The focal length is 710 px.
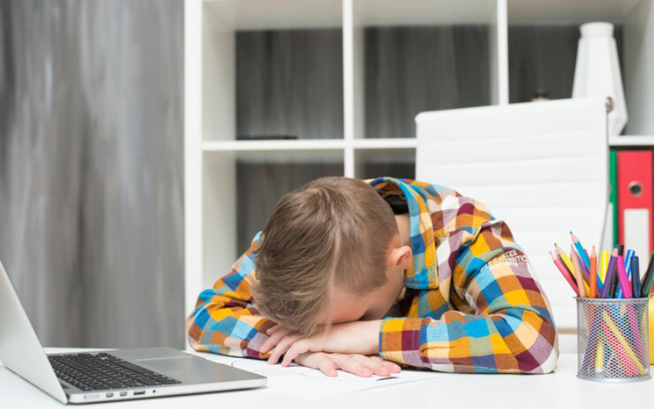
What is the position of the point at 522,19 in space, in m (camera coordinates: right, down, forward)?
(0.59, -0.56, 2.15)

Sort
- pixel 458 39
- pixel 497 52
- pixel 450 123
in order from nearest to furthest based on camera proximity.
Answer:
pixel 450 123, pixel 497 52, pixel 458 39

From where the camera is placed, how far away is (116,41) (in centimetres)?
240

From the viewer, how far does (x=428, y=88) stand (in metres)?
2.28

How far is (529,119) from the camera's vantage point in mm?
1522

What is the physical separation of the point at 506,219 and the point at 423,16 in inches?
34.2

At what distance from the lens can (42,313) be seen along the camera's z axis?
2.45 metres

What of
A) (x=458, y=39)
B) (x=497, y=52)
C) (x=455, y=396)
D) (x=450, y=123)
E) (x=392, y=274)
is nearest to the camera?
(x=455, y=396)

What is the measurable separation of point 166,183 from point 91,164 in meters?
0.27

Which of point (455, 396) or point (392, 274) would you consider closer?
point (455, 396)

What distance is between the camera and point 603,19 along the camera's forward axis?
7.02 feet

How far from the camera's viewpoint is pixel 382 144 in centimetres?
192

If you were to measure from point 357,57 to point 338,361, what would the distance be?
1.33 meters

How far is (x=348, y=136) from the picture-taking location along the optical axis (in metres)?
1.93

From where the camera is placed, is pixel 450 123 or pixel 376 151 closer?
pixel 450 123

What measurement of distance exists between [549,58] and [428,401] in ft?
5.82

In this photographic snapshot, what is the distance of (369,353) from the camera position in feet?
2.97

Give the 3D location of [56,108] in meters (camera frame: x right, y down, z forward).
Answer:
(-0.92, -0.33, 2.44)

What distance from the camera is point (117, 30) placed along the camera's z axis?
7.89ft

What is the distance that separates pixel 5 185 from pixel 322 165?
1.10m

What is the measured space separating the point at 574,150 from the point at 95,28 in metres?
1.67

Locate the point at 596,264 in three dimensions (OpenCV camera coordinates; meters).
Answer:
(0.30, 0.07, 0.79)

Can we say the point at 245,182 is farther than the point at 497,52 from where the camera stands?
Yes
